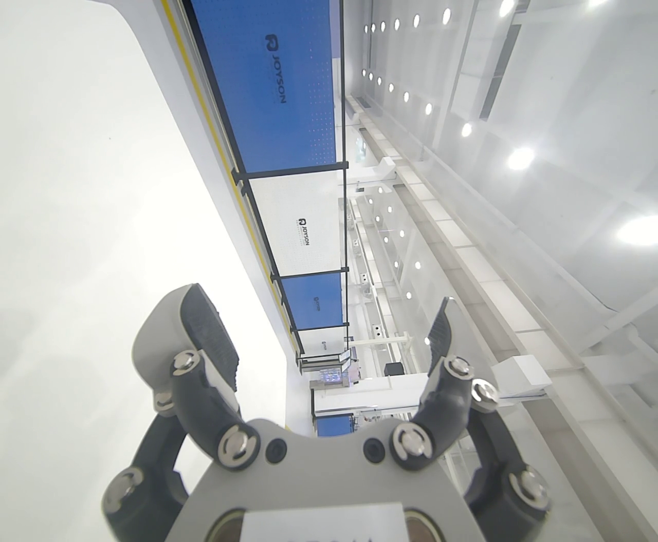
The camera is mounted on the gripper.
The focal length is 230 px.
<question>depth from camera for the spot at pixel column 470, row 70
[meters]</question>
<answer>4.52 meters</answer>
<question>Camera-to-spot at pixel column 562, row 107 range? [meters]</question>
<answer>3.35 meters</answer>
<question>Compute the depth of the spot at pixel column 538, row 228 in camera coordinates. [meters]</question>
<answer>3.86 meters</answer>
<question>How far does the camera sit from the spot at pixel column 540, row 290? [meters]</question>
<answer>3.88 meters</answer>
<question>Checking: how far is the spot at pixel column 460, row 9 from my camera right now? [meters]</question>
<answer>4.49 meters</answer>
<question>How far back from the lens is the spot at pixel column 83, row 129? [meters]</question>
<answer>0.19 meters</answer>
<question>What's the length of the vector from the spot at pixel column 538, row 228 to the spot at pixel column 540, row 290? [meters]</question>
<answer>1.06 meters</answer>
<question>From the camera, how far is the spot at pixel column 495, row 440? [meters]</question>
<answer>0.07 meters</answer>
